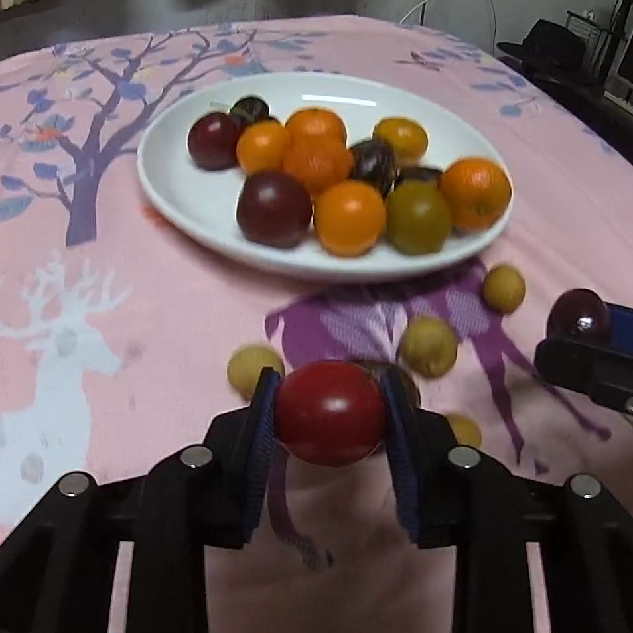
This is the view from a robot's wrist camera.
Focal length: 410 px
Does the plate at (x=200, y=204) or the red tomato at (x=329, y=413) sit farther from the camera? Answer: I'd go with the plate.
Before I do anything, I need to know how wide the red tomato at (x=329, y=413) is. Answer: I'd say 2.9 cm.
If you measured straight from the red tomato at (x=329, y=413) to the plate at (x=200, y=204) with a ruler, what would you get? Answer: About 18.3 cm.
